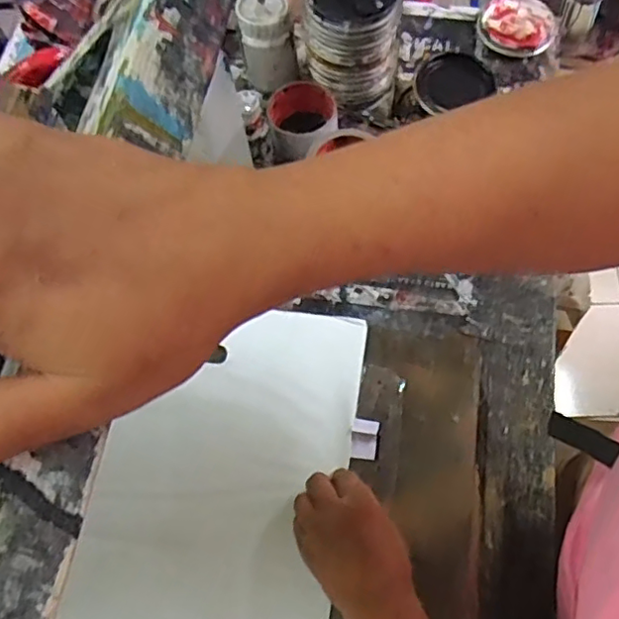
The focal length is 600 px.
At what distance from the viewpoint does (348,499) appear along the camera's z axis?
0.509 m

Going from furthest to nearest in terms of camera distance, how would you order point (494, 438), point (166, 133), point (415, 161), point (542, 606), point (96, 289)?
point (494, 438) > point (542, 606) > point (166, 133) > point (415, 161) > point (96, 289)

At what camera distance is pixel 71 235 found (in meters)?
0.192

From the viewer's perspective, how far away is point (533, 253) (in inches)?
10.76

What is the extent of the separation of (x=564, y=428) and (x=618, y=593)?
0.815 feet

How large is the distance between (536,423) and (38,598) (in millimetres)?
523

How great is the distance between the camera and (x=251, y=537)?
0.595m

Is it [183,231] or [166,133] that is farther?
[166,133]

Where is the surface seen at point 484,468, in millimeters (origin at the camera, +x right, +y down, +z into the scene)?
(180, 163, 594)

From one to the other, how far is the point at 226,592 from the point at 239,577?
17 millimetres

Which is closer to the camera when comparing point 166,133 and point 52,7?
point 166,133

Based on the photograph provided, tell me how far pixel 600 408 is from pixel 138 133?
1.473 m

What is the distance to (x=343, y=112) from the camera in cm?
75.9

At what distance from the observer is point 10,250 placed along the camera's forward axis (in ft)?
0.603

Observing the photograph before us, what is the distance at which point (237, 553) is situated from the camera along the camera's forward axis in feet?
1.936

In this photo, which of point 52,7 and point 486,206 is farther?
point 52,7

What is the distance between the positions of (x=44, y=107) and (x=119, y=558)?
0.472 metres

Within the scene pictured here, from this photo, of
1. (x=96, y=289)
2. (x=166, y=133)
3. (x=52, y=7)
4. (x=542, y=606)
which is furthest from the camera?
(x=52, y=7)

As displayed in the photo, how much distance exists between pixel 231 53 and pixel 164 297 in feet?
2.302

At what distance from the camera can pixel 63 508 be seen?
0.669 ft

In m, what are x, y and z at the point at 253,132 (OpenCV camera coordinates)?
(-0.059, -0.191, 0.672)

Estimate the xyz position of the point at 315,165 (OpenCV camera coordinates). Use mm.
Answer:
(3, -55, 237)

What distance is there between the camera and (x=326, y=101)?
2.448 ft
